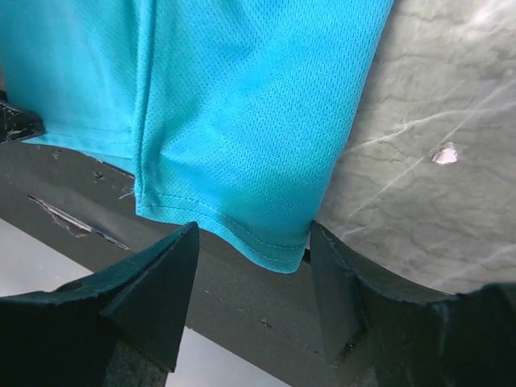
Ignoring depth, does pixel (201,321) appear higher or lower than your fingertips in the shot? lower
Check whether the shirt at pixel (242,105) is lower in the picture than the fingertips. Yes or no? no
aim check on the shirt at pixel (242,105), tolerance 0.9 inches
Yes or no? no
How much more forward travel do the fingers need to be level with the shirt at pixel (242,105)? 1.1 inches
